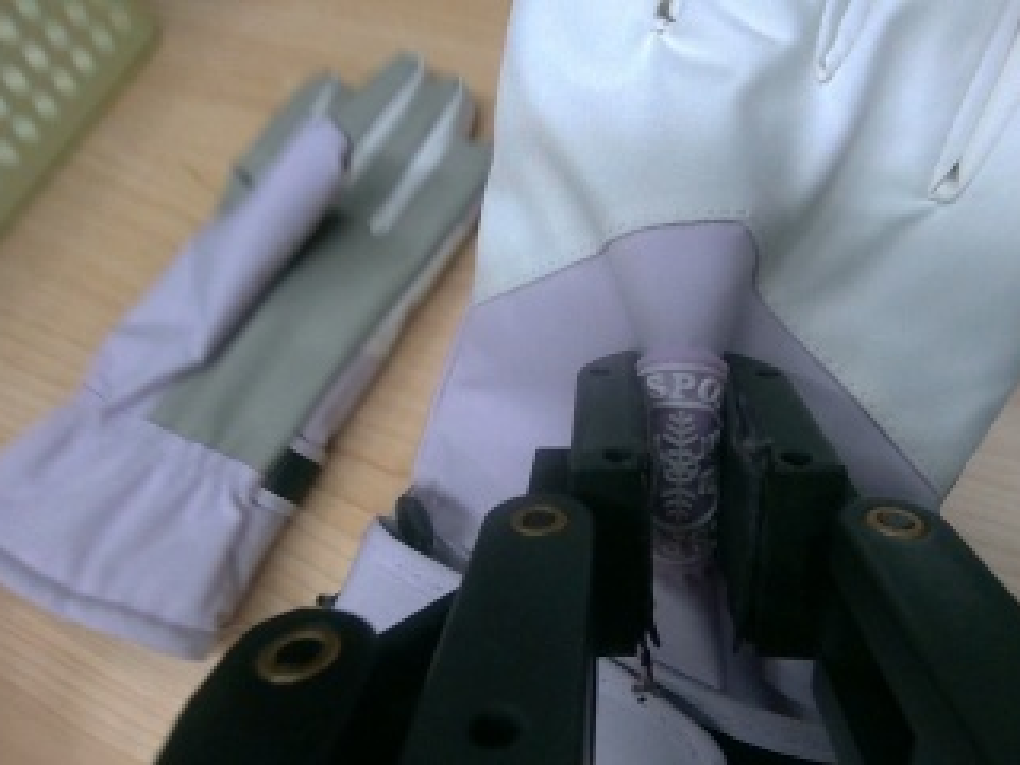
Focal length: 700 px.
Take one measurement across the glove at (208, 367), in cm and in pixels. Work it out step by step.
True size ≈ 24.8 cm
Edges: (53, 611), (406, 57)
Size in the image = √((406 - 53)² + (611 - 57)²) = 657 px
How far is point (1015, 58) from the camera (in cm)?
10.0
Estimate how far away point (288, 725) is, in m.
0.050
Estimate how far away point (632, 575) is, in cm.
7.4
